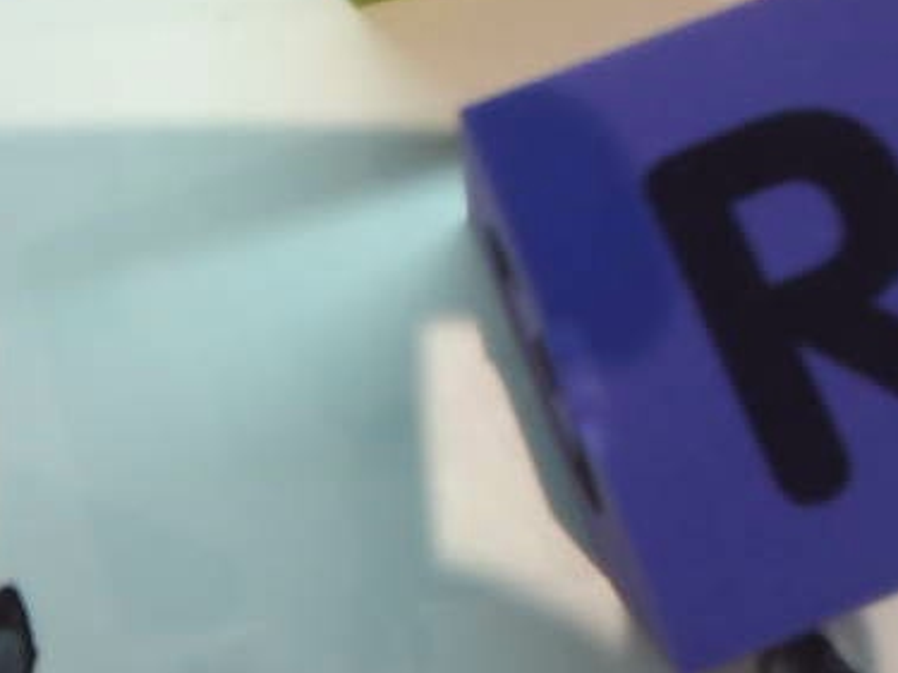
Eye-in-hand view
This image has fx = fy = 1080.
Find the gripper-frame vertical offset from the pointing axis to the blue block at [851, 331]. up: 1.0 inches
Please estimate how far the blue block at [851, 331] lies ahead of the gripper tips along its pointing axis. ~0.4 inches
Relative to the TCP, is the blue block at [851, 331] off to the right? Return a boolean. true
